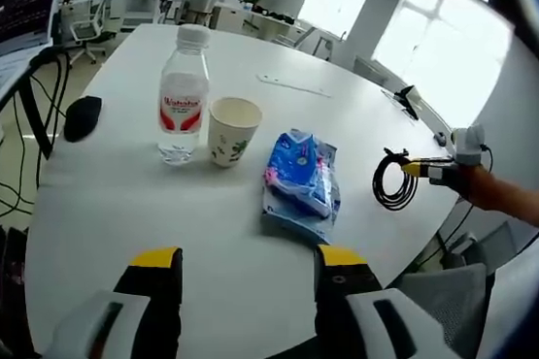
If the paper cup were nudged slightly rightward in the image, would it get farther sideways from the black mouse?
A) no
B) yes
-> B
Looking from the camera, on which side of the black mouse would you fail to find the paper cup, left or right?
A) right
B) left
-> B
